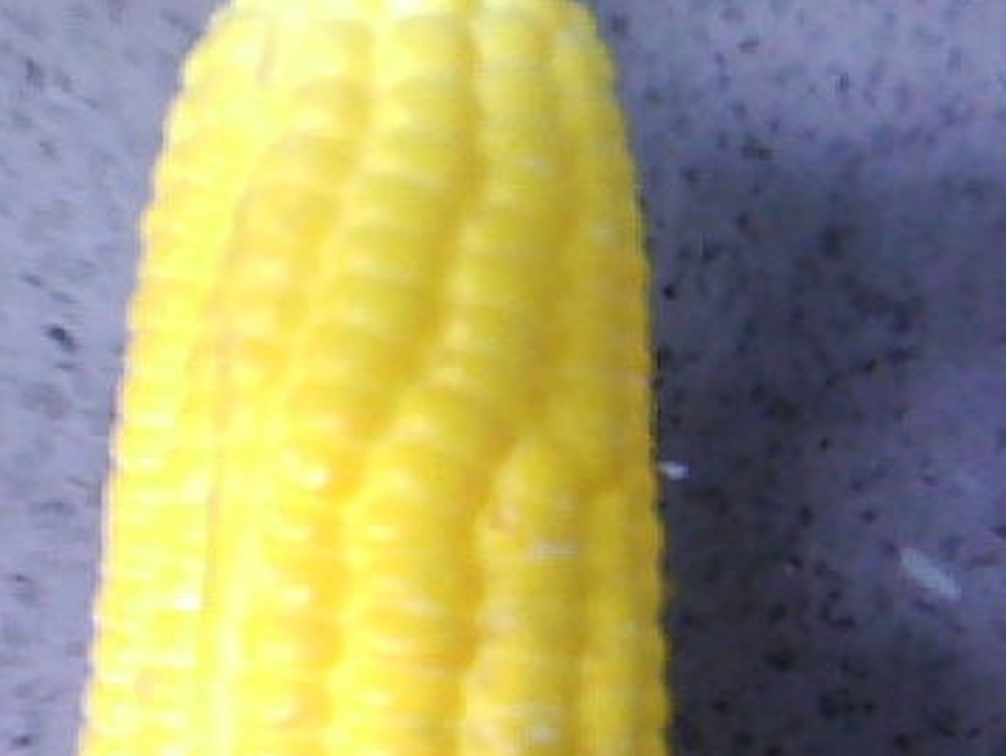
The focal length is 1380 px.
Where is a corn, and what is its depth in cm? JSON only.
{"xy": [375, 737], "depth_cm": 9.3}
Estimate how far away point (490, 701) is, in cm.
9.6
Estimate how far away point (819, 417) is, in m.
0.161
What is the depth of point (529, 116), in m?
0.106
